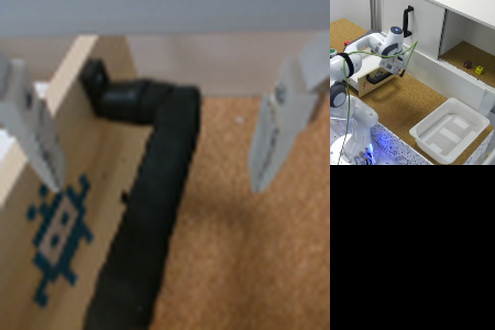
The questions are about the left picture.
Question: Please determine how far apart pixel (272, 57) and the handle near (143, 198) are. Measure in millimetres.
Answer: Approximately 304 millimetres.

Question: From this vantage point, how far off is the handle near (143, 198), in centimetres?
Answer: Somewhere near 22.5 centimetres.

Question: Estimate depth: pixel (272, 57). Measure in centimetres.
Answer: I'd say 46.3 centimetres.

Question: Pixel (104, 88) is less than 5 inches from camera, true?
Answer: No

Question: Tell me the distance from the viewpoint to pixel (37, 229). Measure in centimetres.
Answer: I'd say 24.8 centimetres.

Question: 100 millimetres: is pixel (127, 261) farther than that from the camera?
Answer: Yes

